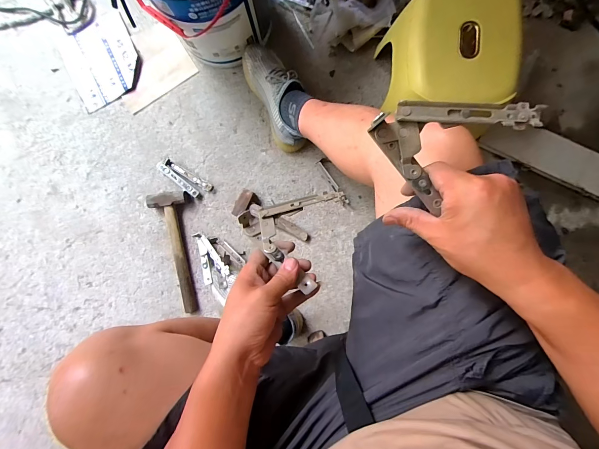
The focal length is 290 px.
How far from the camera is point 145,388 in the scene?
33.5 centimetres

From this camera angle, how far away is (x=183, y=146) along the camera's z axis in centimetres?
83.7

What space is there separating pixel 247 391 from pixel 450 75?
25.94 inches

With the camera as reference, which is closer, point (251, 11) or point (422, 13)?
point (422, 13)

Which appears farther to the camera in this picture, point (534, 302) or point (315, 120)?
point (315, 120)

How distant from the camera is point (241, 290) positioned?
338 millimetres

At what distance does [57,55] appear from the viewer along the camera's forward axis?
2.880ft

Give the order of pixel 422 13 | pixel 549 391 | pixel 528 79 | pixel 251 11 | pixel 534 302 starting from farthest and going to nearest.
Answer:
pixel 528 79 → pixel 251 11 → pixel 422 13 → pixel 549 391 → pixel 534 302

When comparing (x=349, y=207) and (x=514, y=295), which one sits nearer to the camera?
(x=514, y=295)

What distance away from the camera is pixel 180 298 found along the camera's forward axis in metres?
0.824

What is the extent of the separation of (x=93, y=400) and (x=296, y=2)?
0.987 m

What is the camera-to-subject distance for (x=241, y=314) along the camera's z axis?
0.320 metres

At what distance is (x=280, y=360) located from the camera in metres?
0.457

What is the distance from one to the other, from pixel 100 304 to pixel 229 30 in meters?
0.811

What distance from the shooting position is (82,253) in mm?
836

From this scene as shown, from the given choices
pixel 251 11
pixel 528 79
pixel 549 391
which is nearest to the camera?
pixel 549 391

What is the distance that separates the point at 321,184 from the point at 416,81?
330 millimetres

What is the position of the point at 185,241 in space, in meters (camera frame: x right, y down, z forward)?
(-0.322, 0.049, 0.821)

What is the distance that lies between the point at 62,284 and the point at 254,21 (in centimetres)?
88.7

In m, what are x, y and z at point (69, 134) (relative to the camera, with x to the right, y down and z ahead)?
(-0.680, -0.266, 0.858)

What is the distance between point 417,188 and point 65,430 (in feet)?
1.432

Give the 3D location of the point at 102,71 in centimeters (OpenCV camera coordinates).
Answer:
(-58.5, -45.5, 86.4)

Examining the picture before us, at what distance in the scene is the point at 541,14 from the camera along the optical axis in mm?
779
